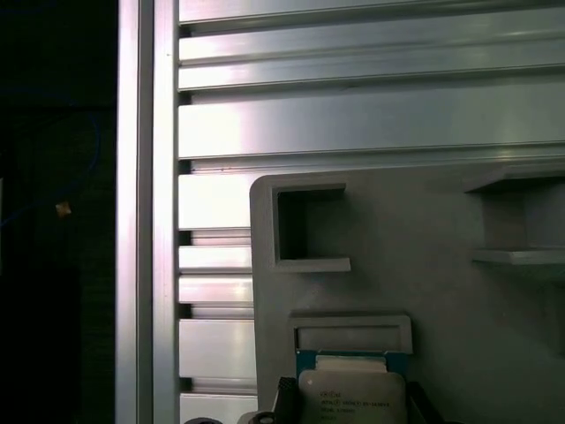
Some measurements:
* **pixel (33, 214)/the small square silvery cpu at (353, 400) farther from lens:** pixel (33, 214)
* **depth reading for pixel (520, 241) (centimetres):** 17.7
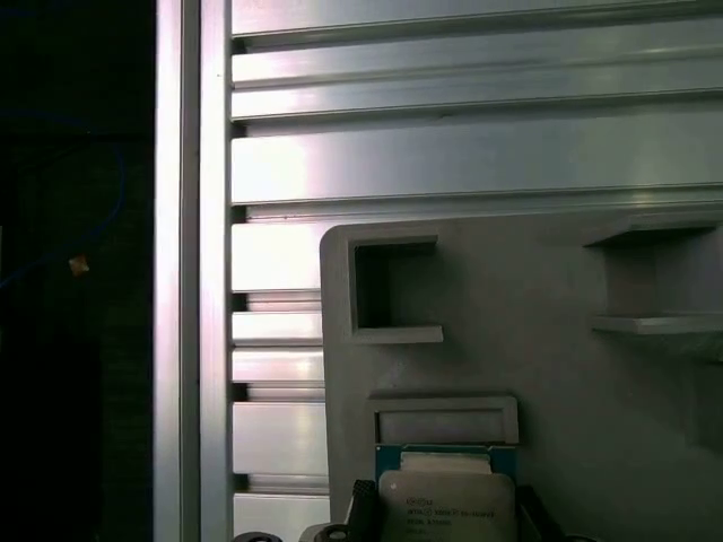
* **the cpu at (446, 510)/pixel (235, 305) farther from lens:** pixel (235, 305)
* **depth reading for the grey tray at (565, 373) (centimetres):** 18.9
